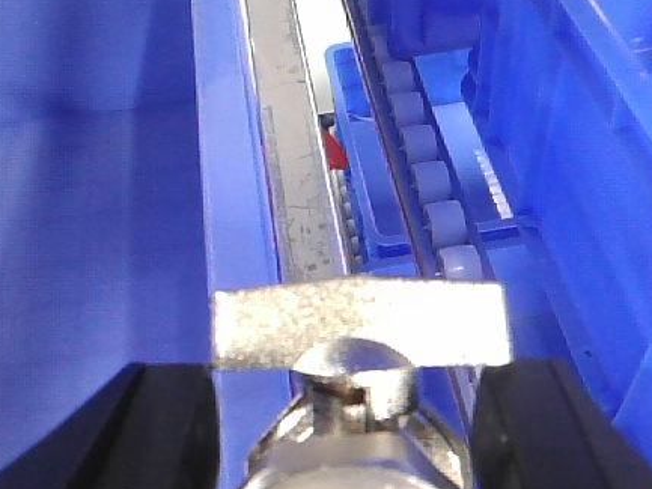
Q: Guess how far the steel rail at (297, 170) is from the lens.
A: Approximately 15.6 in.
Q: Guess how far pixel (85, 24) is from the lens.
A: Approximately 18.0 in.
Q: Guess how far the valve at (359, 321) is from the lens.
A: Approximately 4.7 in.
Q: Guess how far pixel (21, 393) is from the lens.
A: Approximately 15.7 in.
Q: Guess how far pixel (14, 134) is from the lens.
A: Approximately 20.0 in.
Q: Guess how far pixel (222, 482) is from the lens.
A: Approximately 6.6 in.
